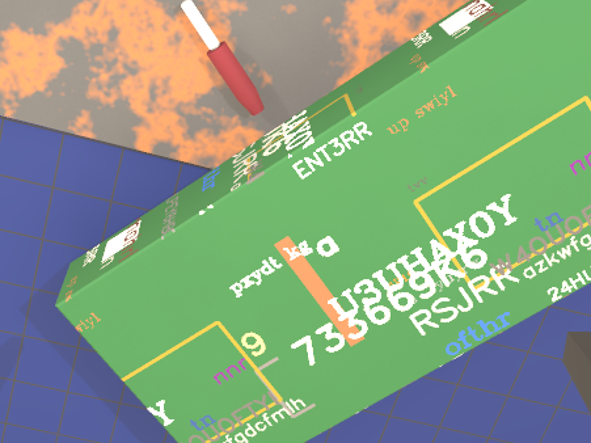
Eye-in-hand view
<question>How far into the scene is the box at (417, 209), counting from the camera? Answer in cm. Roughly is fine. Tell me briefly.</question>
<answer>Somewhere near 28 cm.</answer>
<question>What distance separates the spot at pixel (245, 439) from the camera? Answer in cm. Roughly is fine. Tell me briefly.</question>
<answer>Its depth is about 32 cm.</answer>
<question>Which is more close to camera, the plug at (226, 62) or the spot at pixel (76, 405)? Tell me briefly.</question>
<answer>The closer one is the plug at (226, 62).</answer>
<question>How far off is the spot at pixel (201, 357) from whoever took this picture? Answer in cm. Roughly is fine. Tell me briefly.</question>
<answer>About 30 cm from the camera.</answer>
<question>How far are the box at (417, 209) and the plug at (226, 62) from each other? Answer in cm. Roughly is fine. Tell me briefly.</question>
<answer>Around 8 cm, point to point.</answer>
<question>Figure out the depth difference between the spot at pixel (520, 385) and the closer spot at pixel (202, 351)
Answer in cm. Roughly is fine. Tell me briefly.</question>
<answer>About 6 cm.</answer>
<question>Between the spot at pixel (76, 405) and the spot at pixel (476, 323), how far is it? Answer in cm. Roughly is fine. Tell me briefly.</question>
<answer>That's roughly 16 cm.</answer>
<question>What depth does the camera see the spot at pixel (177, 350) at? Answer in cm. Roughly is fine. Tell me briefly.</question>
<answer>30 cm or so.</answer>
